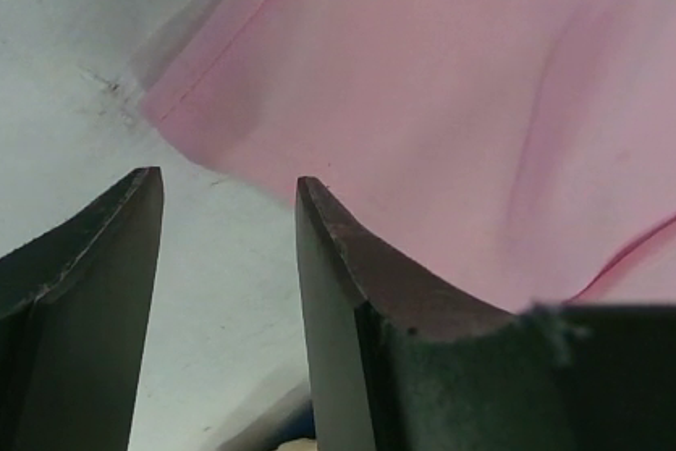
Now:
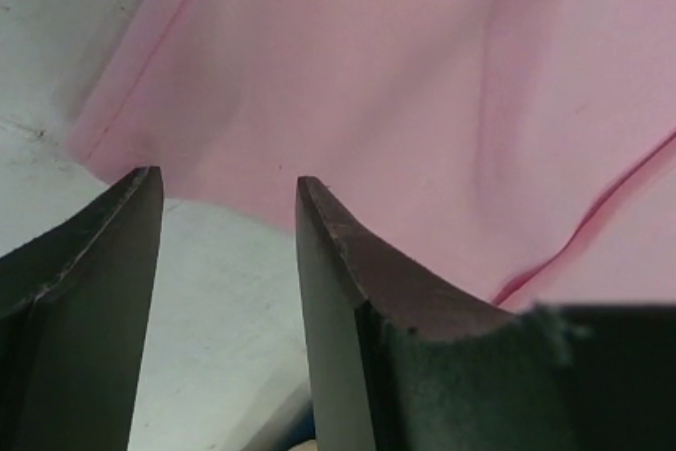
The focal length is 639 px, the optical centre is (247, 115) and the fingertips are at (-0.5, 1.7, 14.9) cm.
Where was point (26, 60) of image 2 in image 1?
[118, 15]
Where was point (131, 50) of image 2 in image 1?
[218, 25]
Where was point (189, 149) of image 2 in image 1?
[254, 131]
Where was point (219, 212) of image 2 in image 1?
[262, 194]
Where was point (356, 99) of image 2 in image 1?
[412, 111]
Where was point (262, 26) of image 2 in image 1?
[342, 25]
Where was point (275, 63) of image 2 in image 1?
[346, 63]
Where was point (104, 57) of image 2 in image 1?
[192, 26]
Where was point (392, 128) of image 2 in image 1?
[439, 145]
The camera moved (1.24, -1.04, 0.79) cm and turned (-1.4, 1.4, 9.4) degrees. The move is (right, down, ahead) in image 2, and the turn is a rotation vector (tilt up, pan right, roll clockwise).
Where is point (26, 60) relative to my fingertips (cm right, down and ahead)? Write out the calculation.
Same point in image 1: (118, 15)
Lens distortion: small
With the camera's turn undone = (118, 15) rotated by (1.4, -1.4, -9.4) degrees = (85, 22)
Disparity in x = 85 − 26 = 59 px
Pixels from centre = 85 − 247 = -162 px
Depth = (focal length × move right − pixels from centre × move ahead) / disparity = (639 × 1.24 − (-162) × 0.79) / 59 = (792.36 − (-127.98)) / 59 = 920.34 / 59 = 15.6 cm
Right of the camera = (x − centre x) × depth / focal length = (26 − 247) × 15.6 / 639 = -5.4 cm
Down from the camera = (y − centre y) × depth / focal length = (60 − 115) × 15.6 / 639 = -1.3 cm
Offset = (right, down, depth) − fingertips = (-5.4, -1.3, 15.6) − (-0.5, 1.7, 14.9) = (-4.9, -3.0, 0.7) cm
Would closing now pinch that exact spot? no
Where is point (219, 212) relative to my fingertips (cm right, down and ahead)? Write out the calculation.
Same point in image 1: (262, 194)
Lens distortion: small
With the camera's turn undone = (262, 194) rotated by (1.4, -1.4, -9.4) degrees = (258, 176)
Disparity in x = 258 − 219 = 39 px
Pixels from centre = 258 − 247 = 11 px
Depth = (focal length × move right − pixels from centre × move ahead) / disparity = (639 × 1.24 − 11 × 0.79) / 39 = (792.36 − 8.69) / 39 = 783.67 / 39 = 20.1 cm
Right of the camera = (x − centre x) × depth / focal length = (219 − 247) × 20.1 / 639 = -0.9 cm
Down from the camera = (y − centre y) × depth / focal length = (212 − 115) × 20.1 / 639 = 3.1 cm
Offset = (right, down, depth) − fingertips = (-0.9, 3.1, 20.1) − (-0.5, 1.7, 14.9) = (-0.4, 1.4, 5.2) cm
Would closing now pinch that exact spot? no
